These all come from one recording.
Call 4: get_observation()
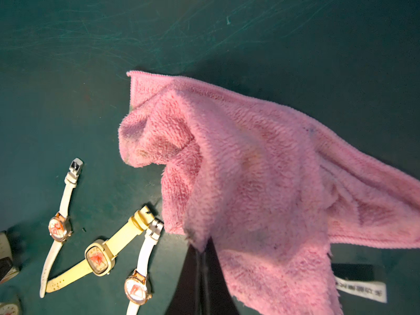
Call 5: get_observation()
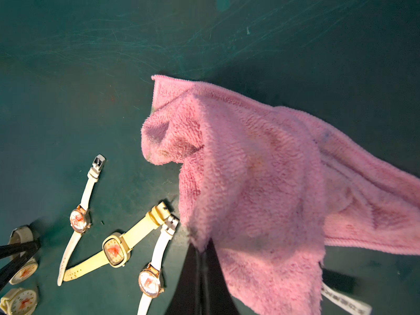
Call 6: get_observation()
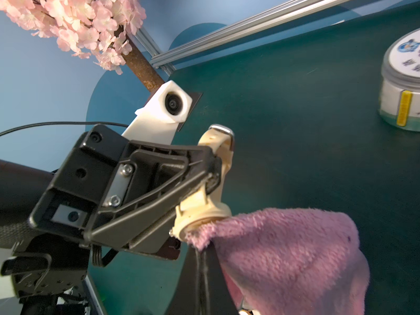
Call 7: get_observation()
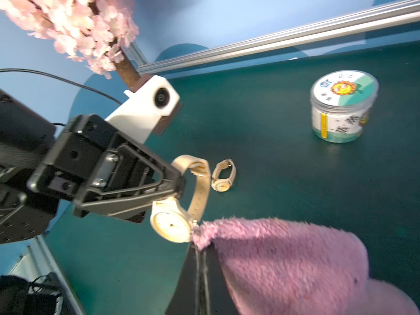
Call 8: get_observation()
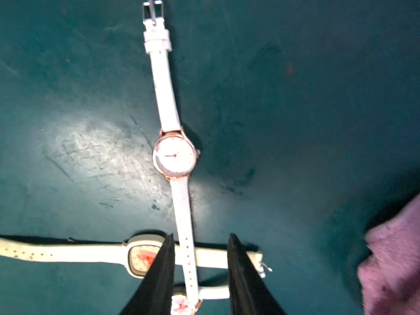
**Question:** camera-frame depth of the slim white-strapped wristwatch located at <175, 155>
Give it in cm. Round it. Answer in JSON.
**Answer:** {"value_cm": 12}

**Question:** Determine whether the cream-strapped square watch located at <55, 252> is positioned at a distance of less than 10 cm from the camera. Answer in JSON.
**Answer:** {"value": false}

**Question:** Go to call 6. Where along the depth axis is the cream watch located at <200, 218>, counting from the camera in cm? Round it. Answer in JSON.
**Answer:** {"value_cm": 9}

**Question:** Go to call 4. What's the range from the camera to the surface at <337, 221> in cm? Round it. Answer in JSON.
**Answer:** {"value_cm": 13}

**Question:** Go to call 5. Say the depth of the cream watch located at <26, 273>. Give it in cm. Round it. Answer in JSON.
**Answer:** {"value_cm": 26}

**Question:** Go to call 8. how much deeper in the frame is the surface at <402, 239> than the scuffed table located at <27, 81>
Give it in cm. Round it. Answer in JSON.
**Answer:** {"value_cm": 4}

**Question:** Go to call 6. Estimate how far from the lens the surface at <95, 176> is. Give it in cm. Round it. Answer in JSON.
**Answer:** {"value_cm": 12}

